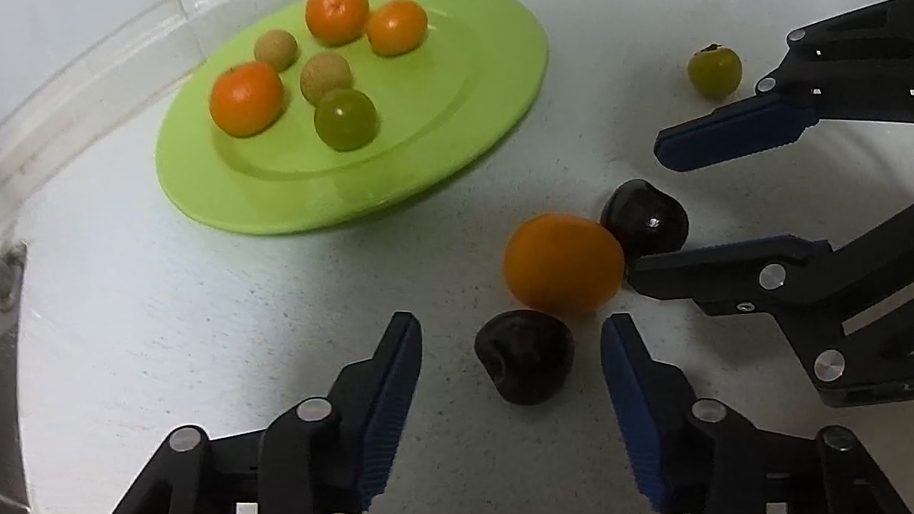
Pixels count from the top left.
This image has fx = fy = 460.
The width of the orange located at (x=563, y=265) is 4 cm.
Comparing how far the orange located at (x=563, y=265) and the green plate are from the camera, the farther is the green plate.
